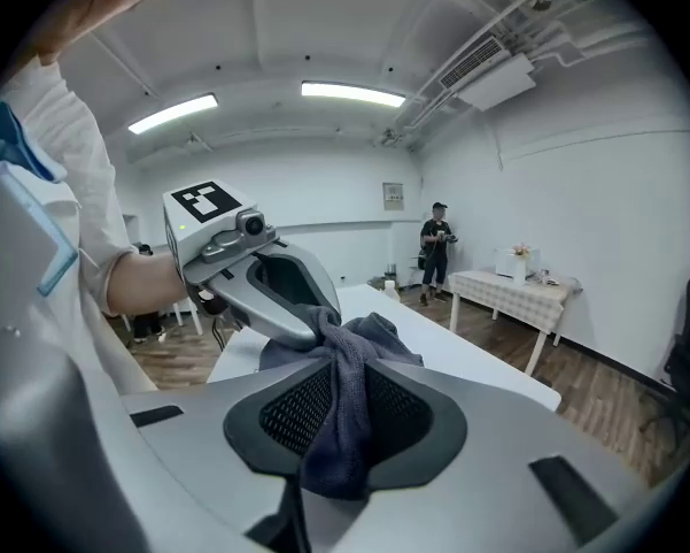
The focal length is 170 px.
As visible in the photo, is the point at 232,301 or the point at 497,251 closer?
the point at 232,301

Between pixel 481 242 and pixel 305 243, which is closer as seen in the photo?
pixel 481 242

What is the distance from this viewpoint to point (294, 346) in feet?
0.348

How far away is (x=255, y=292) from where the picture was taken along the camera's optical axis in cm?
12.0

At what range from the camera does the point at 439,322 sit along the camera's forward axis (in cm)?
209.7

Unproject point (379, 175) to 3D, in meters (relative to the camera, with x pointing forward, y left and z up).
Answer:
(3.042, -0.665, 1.954)

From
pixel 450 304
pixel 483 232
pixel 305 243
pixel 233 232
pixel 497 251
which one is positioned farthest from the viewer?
pixel 305 243

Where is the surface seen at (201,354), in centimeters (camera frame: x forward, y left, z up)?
(163.2, 171.6, -93.9)

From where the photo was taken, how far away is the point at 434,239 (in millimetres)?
2460

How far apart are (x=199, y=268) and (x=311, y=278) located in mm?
98

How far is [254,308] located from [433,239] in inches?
110.98

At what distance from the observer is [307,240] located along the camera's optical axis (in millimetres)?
3051

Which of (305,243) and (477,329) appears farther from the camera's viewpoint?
(305,243)

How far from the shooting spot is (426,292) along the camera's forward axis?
2.714 meters

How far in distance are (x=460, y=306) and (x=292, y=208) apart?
127.65 inches

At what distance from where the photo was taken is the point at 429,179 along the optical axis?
2.941 meters

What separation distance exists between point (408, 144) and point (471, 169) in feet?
5.056

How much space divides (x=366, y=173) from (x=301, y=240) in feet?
5.846

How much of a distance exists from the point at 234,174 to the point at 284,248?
3.484m

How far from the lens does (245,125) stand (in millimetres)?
2002

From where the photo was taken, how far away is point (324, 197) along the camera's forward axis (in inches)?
115.03

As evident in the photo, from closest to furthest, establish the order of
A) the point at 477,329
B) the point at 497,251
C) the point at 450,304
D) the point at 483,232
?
the point at 497,251 < the point at 477,329 < the point at 483,232 < the point at 450,304

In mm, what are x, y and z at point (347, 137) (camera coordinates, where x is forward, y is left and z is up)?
(2729, -42, 2596)
